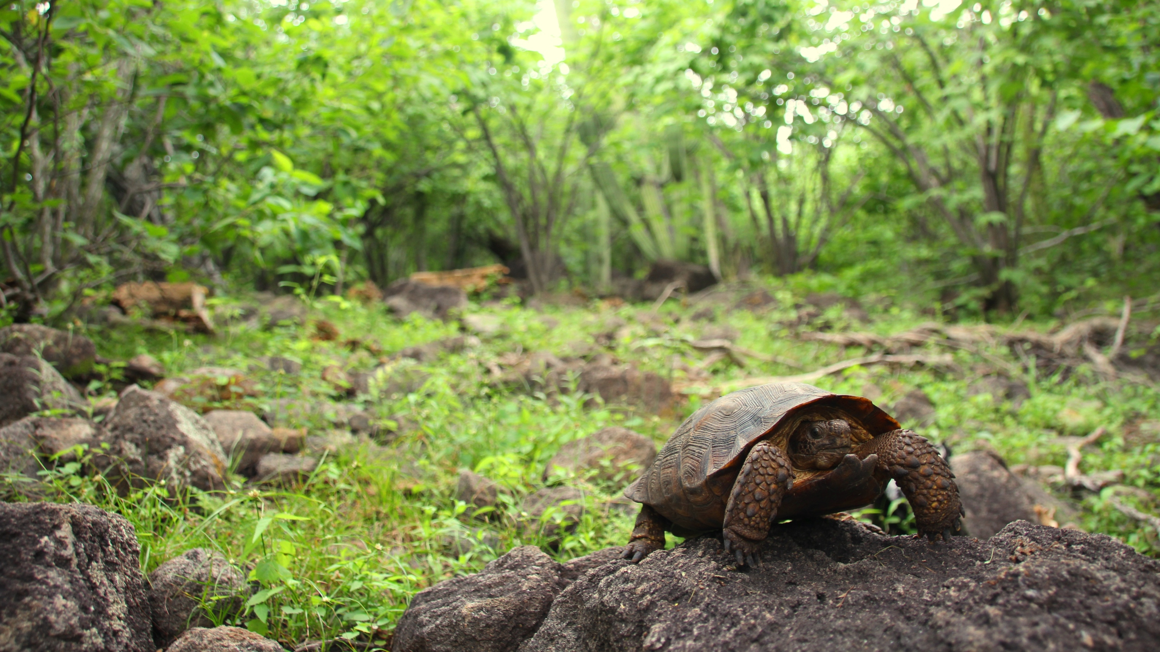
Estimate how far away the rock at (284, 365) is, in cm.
402.0
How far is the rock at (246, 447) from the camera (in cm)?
298.0
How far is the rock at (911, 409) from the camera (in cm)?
411.3
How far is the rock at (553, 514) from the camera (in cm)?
247.3
